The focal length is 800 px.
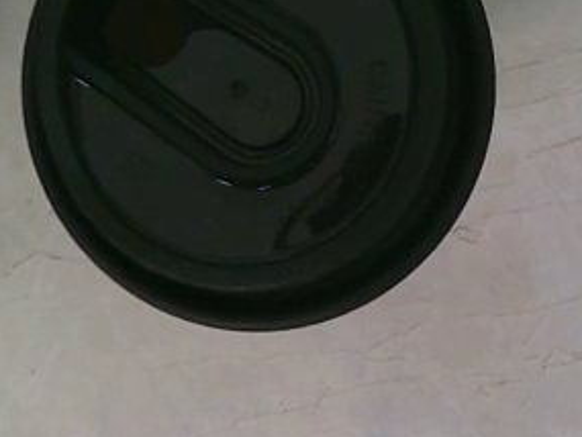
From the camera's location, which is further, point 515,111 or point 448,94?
point 515,111

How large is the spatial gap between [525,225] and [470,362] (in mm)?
47

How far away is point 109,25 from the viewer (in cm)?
14.3

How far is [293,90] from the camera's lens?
0.460 feet

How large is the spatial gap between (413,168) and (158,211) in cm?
4.6

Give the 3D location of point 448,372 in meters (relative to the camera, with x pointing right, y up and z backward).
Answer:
(0.051, -0.050, -0.257)

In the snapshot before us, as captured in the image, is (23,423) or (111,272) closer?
(111,272)

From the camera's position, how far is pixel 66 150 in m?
0.14

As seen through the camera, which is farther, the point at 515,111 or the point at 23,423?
the point at 23,423

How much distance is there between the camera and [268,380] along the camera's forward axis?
0.27 metres

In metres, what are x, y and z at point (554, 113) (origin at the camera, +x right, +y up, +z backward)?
(0.081, 0.032, -0.249)

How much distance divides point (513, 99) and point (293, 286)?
0.14 m

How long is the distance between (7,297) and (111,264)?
0.460ft

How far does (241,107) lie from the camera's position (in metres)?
0.14

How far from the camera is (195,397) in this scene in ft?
0.89

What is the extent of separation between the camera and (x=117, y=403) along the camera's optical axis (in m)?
0.27

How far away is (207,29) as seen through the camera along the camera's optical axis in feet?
0.47

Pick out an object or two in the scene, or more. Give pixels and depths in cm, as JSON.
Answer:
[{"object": "takeout coffee", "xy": [258, 80], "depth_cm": 14.1}]
